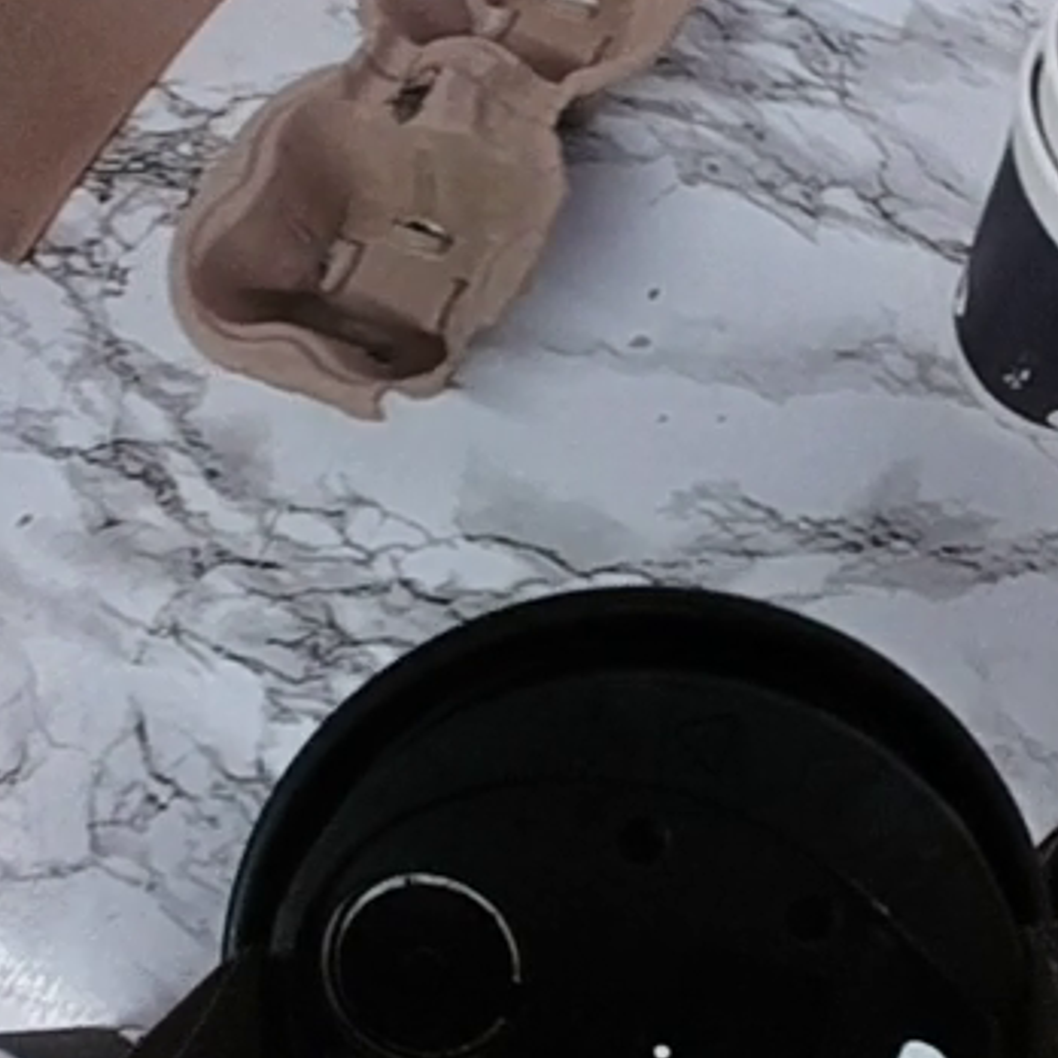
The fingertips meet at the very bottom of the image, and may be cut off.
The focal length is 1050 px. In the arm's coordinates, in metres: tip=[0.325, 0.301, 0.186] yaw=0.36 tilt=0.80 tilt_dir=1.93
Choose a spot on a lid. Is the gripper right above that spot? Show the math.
Lid: pixel (615, 898)
Going straight down, the gripper lands at: (641, 1013)
Error right in the picture ≈ -0.003 m
Error up in the picture ≈ 0.013 m
Picture right, in the arm's axes = (cos(yaw), sin(yaw)) = (cos(0.36), sin(0.36)) = (0.936, 0.352)
Picture up, in the arm's axes = (-sin(yaw), cos(yaw)) = (-0.352, 0.936)
Move = error right × picture right + error up × picture up = -0.003 × (0.936, 0.352) + 0.013 × (-0.352, 0.936) = (-0.007, 0.011) m
New position = tip + move = (0.325, 0.301) + (-0.007, 0.011) = (0.318, 0.312) m
Length of the move = √((-0.007)² + 0.011²) = 0.013 m
Lined up (within 0.02 m)? 0.013 < 0.02, so yes
